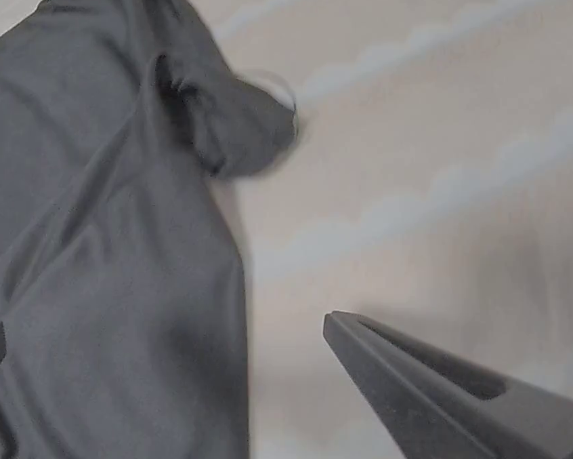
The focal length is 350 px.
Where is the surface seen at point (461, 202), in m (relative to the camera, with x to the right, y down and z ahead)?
(0.068, -0.008, 0.138)

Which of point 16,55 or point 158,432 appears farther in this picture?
point 16,55

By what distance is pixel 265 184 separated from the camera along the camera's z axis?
0.158m

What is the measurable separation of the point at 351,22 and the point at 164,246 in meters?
0.154

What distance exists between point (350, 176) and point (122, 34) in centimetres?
19.0

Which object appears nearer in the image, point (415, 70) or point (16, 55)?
point (415, 70)

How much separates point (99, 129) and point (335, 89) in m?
0.140

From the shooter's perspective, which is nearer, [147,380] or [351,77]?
[147,380]

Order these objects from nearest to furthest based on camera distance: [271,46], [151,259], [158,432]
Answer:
[158,432]
[151,259]
[271,46]

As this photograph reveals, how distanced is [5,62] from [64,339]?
0.314 metres

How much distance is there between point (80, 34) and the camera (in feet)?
0.758

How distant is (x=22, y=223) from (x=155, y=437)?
14.8 centimetres

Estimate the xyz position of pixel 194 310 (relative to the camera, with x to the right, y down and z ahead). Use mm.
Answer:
(-35, 33, 139)

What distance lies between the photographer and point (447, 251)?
134 millimetres

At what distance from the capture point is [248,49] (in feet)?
0.625

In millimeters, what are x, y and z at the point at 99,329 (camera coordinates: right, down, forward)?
(-81, 49, 146)

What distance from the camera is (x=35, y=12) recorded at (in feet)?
0.903

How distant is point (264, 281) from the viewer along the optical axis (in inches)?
5.70

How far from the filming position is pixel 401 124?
0.153 meters

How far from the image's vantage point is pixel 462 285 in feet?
0.427

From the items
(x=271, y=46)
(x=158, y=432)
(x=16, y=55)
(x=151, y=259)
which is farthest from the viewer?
(x=16, y=55)

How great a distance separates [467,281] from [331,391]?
0.197ft

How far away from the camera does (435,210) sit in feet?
0.457
